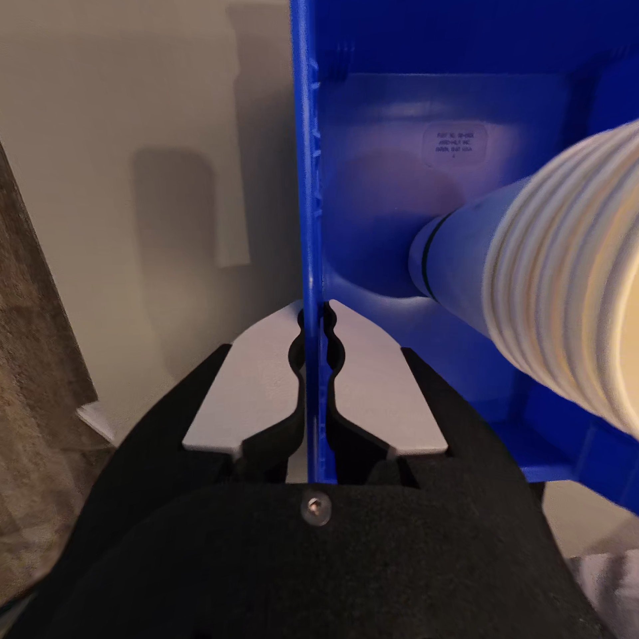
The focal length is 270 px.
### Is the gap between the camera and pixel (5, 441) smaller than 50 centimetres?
No

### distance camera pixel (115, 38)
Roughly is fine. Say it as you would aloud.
Sixteen centimetres

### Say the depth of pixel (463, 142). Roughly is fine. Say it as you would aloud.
Seventeen centimetres

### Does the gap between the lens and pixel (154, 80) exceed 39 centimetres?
No

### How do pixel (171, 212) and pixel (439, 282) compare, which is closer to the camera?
Pixel (439, 282)

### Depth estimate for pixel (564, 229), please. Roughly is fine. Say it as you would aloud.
Seven centimetres

